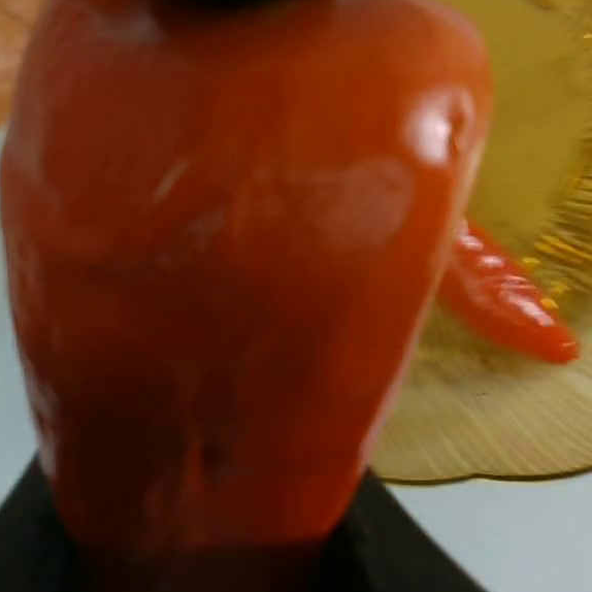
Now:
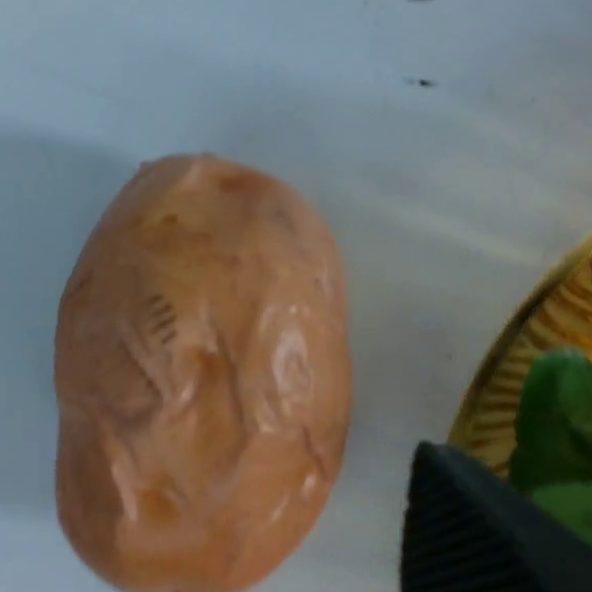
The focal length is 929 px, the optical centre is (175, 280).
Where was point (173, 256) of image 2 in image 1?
out of view
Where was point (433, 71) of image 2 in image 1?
out of view
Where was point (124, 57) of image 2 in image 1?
out of view
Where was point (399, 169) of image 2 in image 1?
out of view
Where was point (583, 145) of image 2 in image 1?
out of view
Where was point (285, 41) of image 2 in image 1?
out of view
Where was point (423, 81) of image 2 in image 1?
out of view
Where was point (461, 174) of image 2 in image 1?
out of view
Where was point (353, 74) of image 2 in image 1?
out of view
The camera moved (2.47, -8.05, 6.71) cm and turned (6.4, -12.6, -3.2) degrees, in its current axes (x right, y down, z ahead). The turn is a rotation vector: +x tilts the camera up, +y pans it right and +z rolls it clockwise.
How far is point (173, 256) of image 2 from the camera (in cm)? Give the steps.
Match in image 1: out of view, so can't triangulate
Depth by eye ~ 18.6 cm
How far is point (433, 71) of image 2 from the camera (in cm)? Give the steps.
Match in image 1: out of view, so can't triangulate
Depth by eye ~ 24.2 cm
